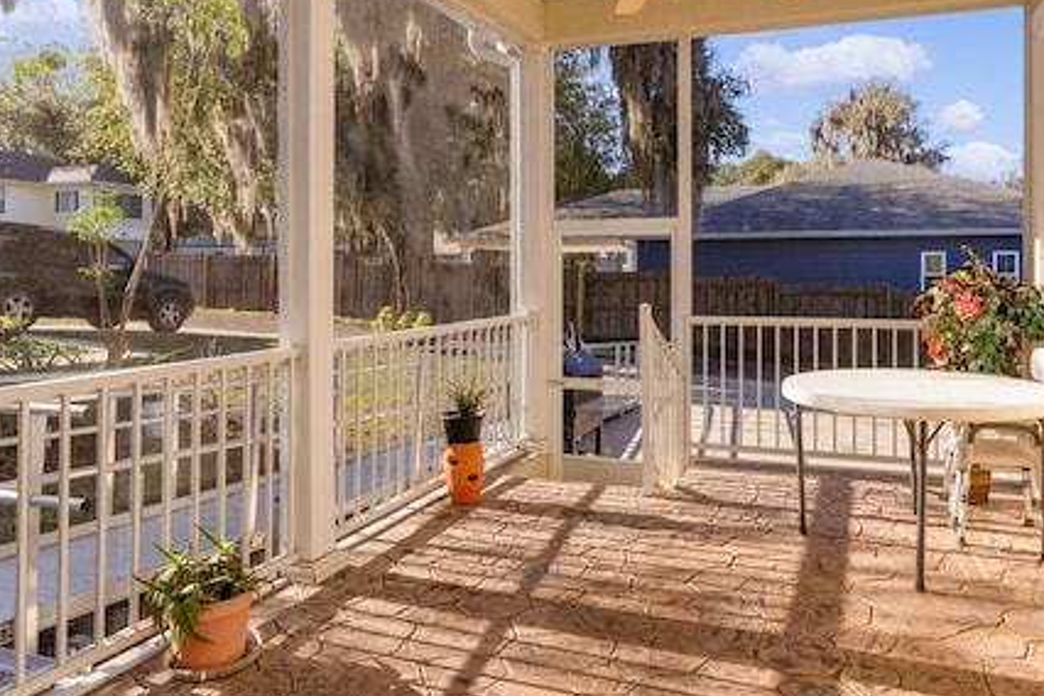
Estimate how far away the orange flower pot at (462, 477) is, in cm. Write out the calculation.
Edge pixels: (463, 443), (468, 505)
Physical size ≈ 34.2 cm
Size in pixels = √((468 - 463)² + (505 - 443)²) = 62 px
Focal length ≈ 800 px
Distance = focal length · physical size / size in pixels = 800 · 34.2 / 62 = 441.3 cm
